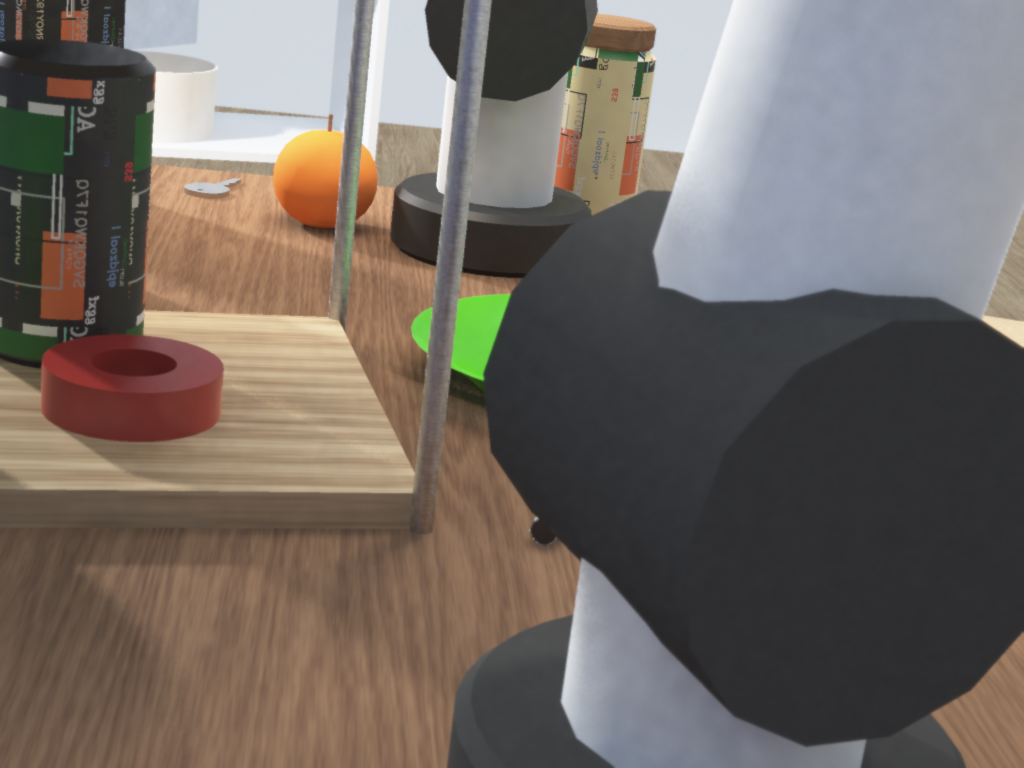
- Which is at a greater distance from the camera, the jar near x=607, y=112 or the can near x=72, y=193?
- The jar.
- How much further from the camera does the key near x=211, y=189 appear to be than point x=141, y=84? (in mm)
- 387 millimetres.
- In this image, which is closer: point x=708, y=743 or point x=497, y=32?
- Point x=708, y=743.
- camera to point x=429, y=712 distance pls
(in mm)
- 488 millimetres.
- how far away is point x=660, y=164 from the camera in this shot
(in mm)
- 5178 millimetres.
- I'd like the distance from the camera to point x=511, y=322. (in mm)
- 425 millimetres.
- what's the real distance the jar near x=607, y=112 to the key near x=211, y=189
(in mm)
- 247 millimetres.
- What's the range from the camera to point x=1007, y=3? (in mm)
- 347 millimetres.
